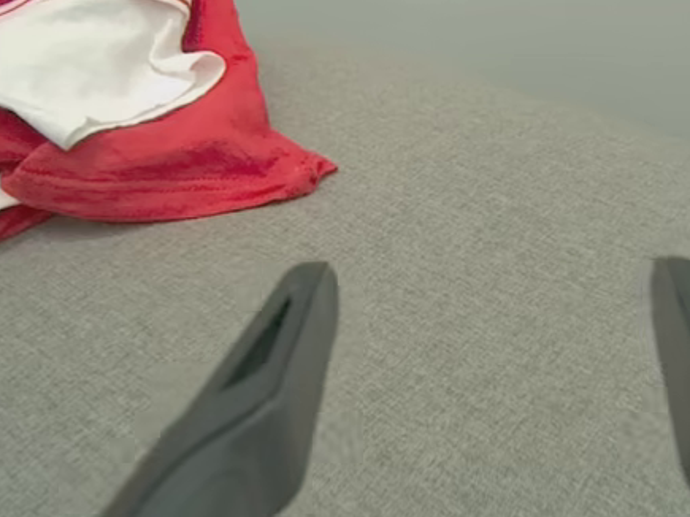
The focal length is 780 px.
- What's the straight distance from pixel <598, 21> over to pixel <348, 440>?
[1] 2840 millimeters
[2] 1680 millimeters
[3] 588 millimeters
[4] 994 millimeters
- 3
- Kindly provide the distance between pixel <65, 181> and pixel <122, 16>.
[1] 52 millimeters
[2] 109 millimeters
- 2
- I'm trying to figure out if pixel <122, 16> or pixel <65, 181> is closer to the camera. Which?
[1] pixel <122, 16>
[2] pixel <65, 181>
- 2
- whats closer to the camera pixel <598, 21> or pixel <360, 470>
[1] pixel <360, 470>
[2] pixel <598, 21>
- 1
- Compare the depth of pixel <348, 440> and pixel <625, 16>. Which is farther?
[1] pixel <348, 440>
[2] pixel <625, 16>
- 2
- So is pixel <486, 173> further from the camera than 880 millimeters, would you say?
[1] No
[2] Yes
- 1
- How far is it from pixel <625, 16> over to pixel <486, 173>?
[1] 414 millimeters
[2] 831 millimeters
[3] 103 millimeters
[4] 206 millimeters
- 1
